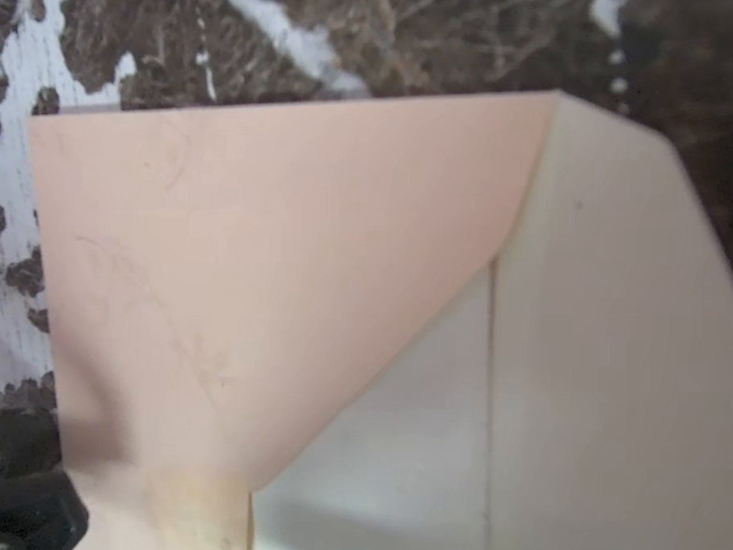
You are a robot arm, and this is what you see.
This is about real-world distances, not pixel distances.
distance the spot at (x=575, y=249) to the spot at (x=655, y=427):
0.026 m
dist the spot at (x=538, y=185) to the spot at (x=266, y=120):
0.047 m
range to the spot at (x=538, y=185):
0.084 m
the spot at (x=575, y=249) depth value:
0.084 m
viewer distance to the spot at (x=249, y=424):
0.109 m
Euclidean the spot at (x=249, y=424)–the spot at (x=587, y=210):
0.071 m
